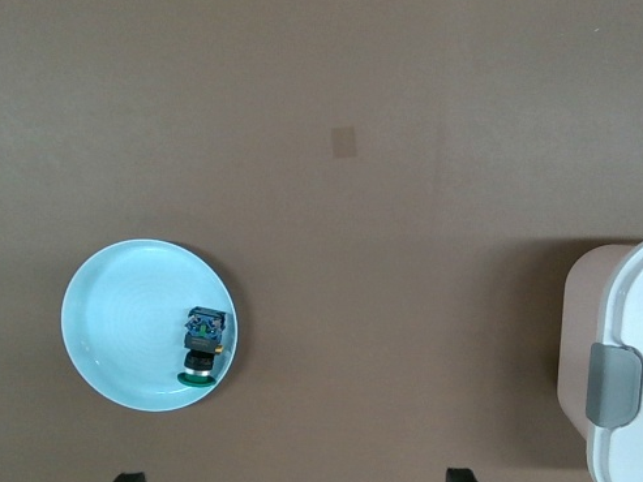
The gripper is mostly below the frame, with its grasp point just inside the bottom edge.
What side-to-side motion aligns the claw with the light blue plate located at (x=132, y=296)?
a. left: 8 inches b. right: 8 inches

a.

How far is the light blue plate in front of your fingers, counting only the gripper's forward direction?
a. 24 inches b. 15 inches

b.

